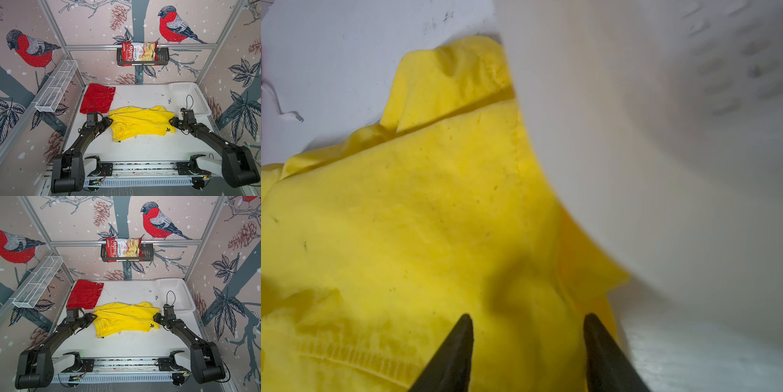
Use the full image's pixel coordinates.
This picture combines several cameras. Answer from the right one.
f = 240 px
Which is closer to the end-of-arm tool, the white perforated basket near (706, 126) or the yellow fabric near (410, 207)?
the yellow fabric
